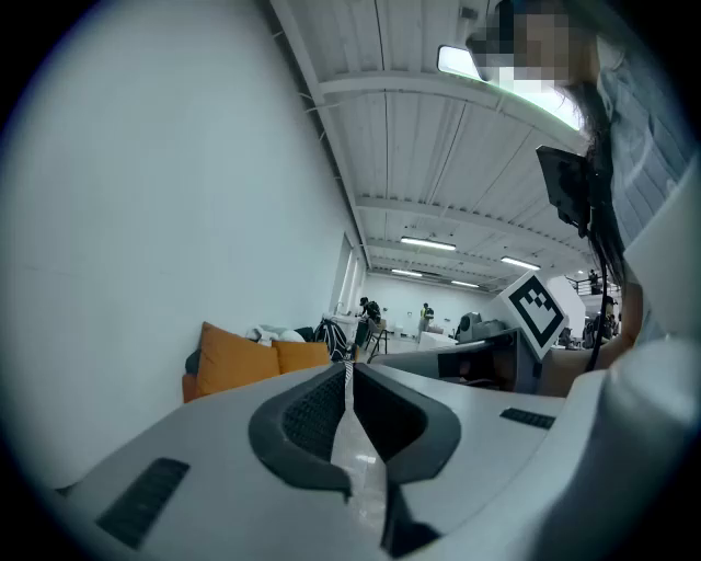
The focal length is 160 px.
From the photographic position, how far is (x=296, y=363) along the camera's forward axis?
107.3 centimetres

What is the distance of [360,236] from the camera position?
3.952 meters

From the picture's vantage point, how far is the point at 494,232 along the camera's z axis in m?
2.628

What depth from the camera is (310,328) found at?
2.010 metres

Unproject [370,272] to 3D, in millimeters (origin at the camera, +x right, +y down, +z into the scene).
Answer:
(627, -275, 5076)

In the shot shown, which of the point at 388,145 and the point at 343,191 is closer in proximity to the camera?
the point at 388,145

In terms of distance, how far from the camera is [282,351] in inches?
42.00

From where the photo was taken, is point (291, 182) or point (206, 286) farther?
point (291, 182)

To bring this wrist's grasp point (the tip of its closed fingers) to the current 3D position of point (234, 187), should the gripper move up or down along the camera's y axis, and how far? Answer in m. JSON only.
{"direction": "up", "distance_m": 0.578}

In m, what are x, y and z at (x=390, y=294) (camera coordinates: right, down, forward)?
(1.207, 0.396, 4.900)

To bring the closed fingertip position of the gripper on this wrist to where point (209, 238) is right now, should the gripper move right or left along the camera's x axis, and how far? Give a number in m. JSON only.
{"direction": "left", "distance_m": 0.719}

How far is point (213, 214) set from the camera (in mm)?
659

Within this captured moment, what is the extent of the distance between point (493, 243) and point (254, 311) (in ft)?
14.755

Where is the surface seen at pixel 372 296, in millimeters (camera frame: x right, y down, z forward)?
(685, 468, 4998)

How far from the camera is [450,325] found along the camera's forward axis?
4.456 metres

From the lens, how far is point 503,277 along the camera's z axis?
13.703ft

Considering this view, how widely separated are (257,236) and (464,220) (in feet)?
9.708

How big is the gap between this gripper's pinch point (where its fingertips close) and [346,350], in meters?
1.848

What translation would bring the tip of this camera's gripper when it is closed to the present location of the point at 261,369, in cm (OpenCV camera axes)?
(-53.1, 46.7, 72.2)

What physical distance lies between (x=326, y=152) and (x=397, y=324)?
14.577ft

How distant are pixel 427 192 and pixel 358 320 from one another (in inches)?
98.44

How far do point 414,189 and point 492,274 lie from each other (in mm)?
4260

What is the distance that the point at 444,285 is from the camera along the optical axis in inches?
184.88

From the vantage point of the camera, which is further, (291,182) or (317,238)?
(317,238)

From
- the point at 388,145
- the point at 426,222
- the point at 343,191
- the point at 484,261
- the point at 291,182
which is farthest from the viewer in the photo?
the point at 484,261

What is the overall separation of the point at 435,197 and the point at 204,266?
9.607ft

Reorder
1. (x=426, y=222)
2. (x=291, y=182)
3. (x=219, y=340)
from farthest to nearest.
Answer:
(x=426, y=222) → (x=291, y=182) → (x=219, y=340)
